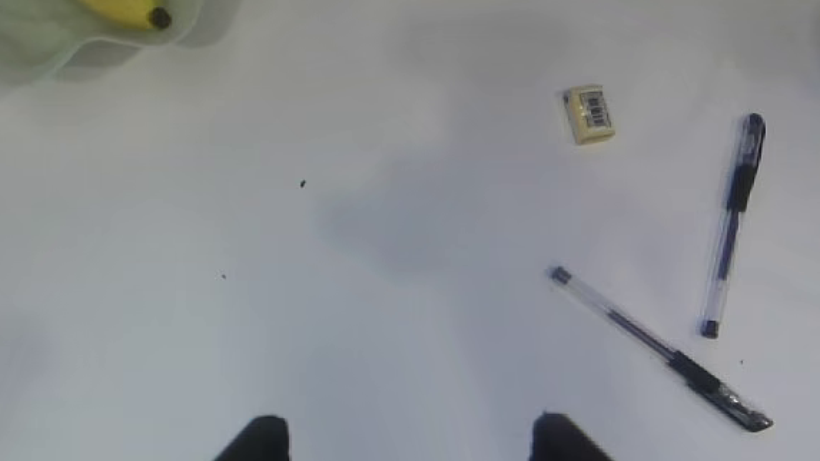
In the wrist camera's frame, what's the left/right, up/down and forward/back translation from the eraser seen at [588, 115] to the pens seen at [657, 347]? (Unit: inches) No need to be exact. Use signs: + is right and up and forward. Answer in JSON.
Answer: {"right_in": 1, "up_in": -5, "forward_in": -1}
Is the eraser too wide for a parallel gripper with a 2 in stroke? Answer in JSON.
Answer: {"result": false}
